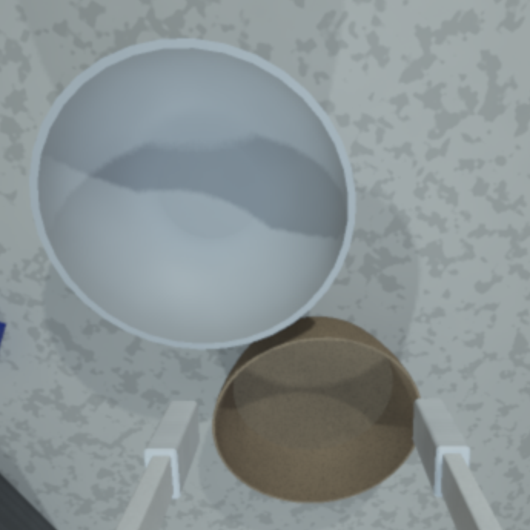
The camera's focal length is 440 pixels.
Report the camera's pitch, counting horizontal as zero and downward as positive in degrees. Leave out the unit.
66
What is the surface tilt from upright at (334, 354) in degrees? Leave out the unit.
90
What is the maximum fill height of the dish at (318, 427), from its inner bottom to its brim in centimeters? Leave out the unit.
3.0
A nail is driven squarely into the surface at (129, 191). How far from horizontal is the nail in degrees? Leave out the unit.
58
